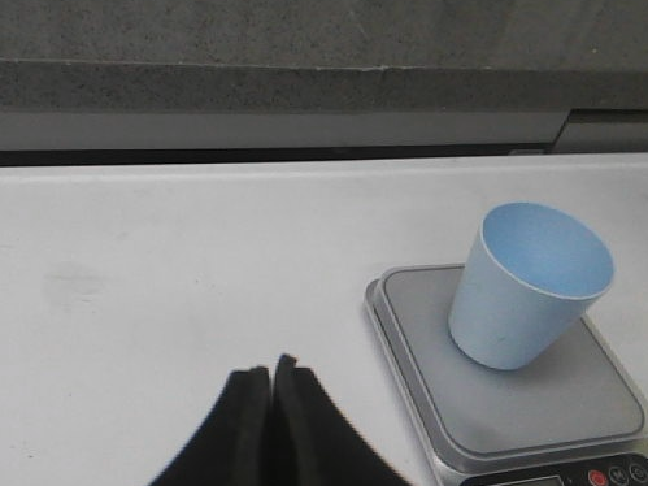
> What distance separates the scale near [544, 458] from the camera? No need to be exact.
around 37 centimeters
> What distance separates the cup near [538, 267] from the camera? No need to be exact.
around 39 centimeters
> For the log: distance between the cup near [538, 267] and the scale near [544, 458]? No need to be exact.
around 11 centimeters
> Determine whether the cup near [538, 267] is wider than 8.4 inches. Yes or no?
no
